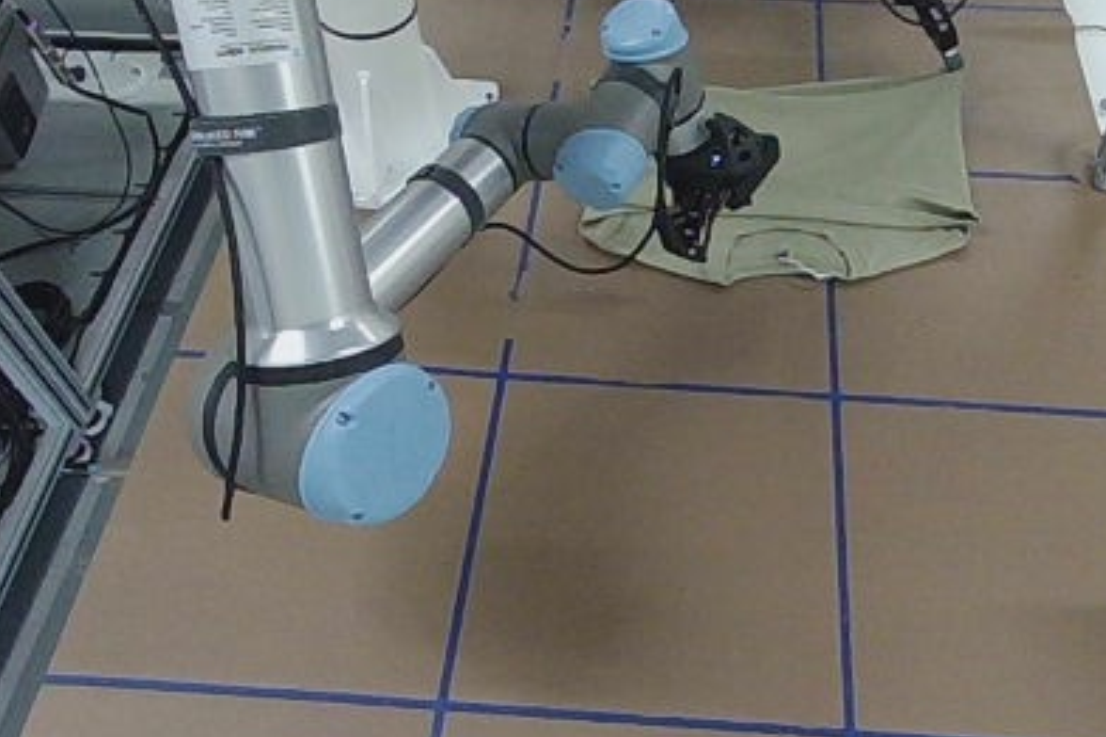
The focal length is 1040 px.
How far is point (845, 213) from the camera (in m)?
1.398
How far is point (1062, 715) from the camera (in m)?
1.016
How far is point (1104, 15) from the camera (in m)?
1.845
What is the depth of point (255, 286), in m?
0.681
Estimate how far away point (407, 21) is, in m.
1.284
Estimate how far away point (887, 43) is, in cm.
163.1
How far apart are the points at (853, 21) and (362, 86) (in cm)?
79.7
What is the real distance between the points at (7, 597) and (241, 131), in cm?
166.0
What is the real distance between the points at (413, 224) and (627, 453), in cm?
39.0
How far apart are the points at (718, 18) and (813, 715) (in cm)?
112.3
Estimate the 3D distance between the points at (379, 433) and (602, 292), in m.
0.662
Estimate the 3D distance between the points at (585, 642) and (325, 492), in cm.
43.6
